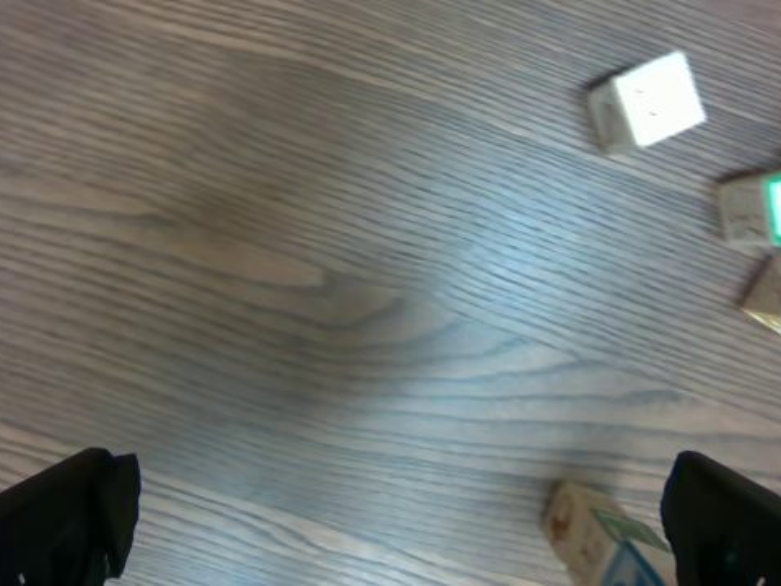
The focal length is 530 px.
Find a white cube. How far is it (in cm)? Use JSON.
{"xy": [646, 103], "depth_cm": 21.5}
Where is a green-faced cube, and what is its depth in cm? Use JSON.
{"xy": [778, 207], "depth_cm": 22.2}
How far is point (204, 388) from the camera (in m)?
0.26
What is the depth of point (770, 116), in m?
0.25
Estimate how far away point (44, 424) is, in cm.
25.6
